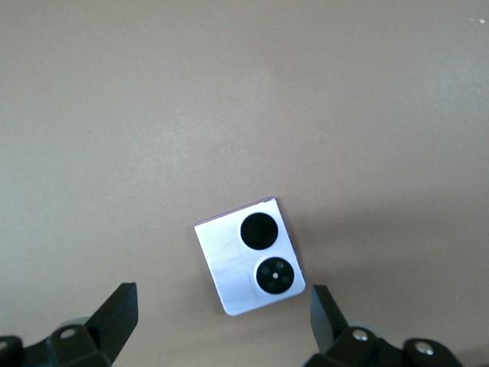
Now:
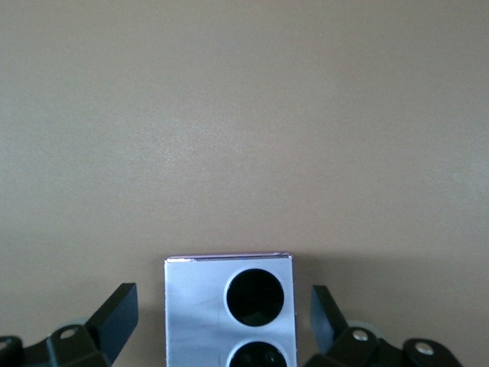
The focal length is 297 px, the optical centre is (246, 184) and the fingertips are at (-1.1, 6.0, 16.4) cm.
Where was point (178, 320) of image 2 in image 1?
[215, 260]
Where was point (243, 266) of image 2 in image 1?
[245, 213]
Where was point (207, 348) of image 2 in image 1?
[239, 272]
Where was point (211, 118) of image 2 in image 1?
[194, 124]
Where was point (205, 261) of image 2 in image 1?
[219, 217]
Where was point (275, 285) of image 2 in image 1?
[269, 219]
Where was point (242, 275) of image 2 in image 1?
[246, 219]
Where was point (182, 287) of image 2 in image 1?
[211, 239]
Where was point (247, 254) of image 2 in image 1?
[246, 205]
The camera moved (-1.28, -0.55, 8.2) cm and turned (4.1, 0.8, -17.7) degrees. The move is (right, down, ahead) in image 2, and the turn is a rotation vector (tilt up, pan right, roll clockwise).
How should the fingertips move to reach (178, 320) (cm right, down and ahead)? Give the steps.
Match in image 1: (215, 260)
Lens distortion: small
Without the rotation = (215, 260) rotated by (-4.1, -0.8, 17.7) degrees = (185, 269)
Parallax in y = 269 - 320 = -51 px
Pixels from centre = 269 - 184 = 85 px
Depth = (focal length × move down - pixels from centre × move ahead) / parallax = (297 × (-0.55) - 85 × 8.2) / (-51) = (-163.35 - 697) / (-51) = -860.35 / (-51) = 16.9 cm
Right of the camera = (x - centre x) × depth / focal length = (178 - 246) × 16.9 / 297 = -3.9 cm
Down from the camera = (y - centre y) × depth / focal length = (320 - 184) × 16.9 / 297 = 7.7 cm
Offset = (right, down, depth) - fingertips = (-3.9, 7.7, 16.9) - (-1.1, 6.0, 16.4) = (-2.8, 1.7, 0.5) cm
Between the fingers? no
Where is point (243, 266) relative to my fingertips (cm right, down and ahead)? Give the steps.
Match in image 1: (245, 213)
Lens distortion: small
Without the rotation = (245, 213) rotated by (-4.1, -0.8, 17.7) degrees = (229, 232)
Parallax in y = 232 - 266 = -34 px
Pixels from centre = 232 - 184 = 48 px
Depth = (focal length × move down - pixels from centre × move ahead) / parallax = (297 × (-0.55) - 48 × 8.2) / (-34) = (-163.35 - 393.6) / (-34) = -556.95 / (-34) = 16.4 cm
Right of the camera = (x - centre x) × depth / focal length = (243 - 246) × 16.4 / 297 = -0.2 cm
Down from the camera = (y - centre y) × depth / focal length = (266 - 184) × 16.4 / 297 = 4.5 cm
Offset = (right, down, depth) - fingertips = (-0.2, 4.5, 16.4) - (-1.1, 6.0, 16.4) = (0.9, -1.5, 0.0) cm
Between the fingers? maybe
